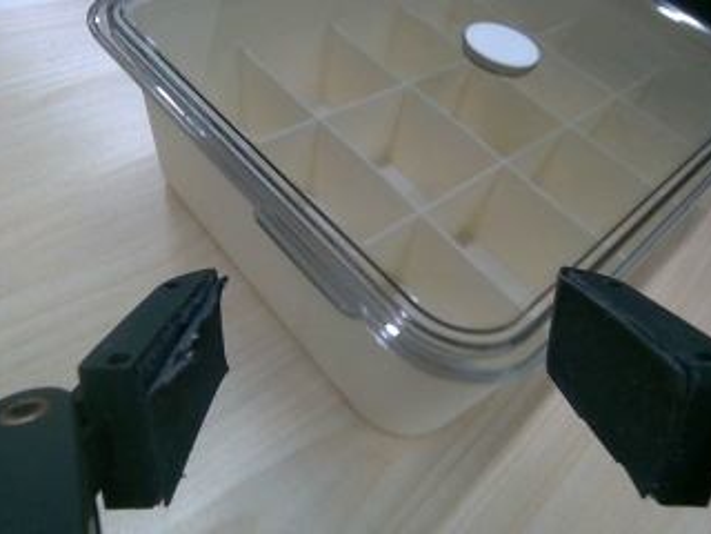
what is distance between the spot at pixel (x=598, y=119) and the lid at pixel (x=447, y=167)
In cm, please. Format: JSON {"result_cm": 10.8}
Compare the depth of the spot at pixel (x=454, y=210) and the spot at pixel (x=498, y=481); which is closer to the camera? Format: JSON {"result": "spot at pixel (x=498, y=481)"}
